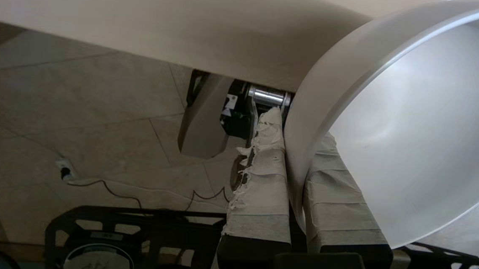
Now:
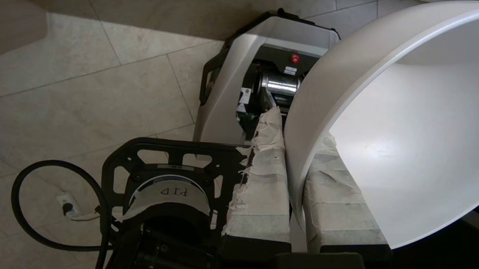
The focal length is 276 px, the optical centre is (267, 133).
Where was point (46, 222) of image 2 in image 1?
[47, 180]
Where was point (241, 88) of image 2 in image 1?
[227, 94]
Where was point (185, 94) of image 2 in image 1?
[178, 86]
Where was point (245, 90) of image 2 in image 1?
[231, 97]
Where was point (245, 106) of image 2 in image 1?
[231, 110]
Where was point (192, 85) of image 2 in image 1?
[186, 79]
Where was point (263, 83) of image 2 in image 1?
[250, 91]
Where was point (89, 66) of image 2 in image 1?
[87, 50]
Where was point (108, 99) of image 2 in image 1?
[105, 82]
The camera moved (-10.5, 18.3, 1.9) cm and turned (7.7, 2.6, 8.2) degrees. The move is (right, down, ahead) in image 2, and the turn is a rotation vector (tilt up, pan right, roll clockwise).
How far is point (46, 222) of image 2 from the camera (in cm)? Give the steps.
In image 1: (47, 180)
Lens distortion: small
With the camera's turn undone = (47, 180) rotated by (-7.7, -2.6, -8.2) degrees = (28, 257)
Disparity in y = 257 - 222 = 35 px
Pixels from centre = 257 - 133 = 124 px
Depth = (focal length * move down - pixels from centre * move ahead) / disparity = (276 * 18.3 - 124 * 1.9) / 35 = (5050.8 - 235.6) / 35 = 4815.2 / 35 = 137.6 cm
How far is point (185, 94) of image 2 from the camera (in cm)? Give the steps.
In image 1: (178, 86)
Lens distortion: small
With the camera's turn undone = (178, 86) rotated by (-7.7, -2.6, -8.2) degrees = (162, 137)
Disparity in y = 137 - 94 = 43 px
Pixels from centre = 137 - 133 = 4 px
Depth = (focal length * move down - pixels from centre * move ahead) / disparity = (276 * 18.3 - 4 * 1.9) / 43 = (5050.8 - 7.6) / 43 = 5043.2 / 43 = 117.3 cm
